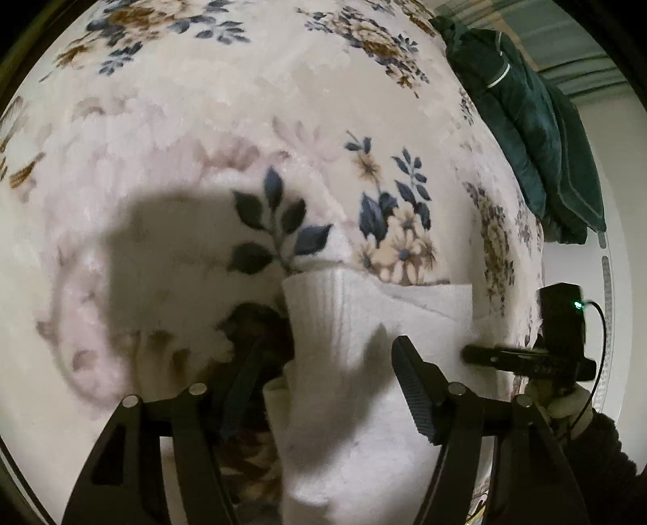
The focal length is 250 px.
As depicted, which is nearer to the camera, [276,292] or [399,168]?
[276,292]

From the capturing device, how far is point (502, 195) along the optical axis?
42.4cm

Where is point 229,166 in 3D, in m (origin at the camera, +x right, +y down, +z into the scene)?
(-0.064, -0.067, 0.137)

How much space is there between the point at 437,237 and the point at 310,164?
0.532ft

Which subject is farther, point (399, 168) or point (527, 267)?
point (527, 267)

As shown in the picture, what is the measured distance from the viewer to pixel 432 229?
0.817 feet

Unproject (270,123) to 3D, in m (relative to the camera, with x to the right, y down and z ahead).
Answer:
(-0.044, -0.110, 0.156)

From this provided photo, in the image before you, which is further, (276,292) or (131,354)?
(276,292)

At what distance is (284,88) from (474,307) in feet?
1.104

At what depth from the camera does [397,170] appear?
22.7 centimetres

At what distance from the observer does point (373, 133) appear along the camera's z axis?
0.216 metres

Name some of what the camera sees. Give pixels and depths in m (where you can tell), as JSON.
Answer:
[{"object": "cream floral blanket", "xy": [202, 141], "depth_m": 0.127}, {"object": "small white ribbed knit garment", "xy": [364, 355]}, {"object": "dark green folded jacket", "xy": [534, 133]}]

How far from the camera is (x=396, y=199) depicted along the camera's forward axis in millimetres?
220

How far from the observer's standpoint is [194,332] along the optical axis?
11.7 centimetres

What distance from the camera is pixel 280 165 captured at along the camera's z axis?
0.518 ft

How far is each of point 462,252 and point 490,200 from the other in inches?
7.30

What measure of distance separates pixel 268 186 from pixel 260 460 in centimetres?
18.1

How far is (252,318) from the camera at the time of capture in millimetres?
138
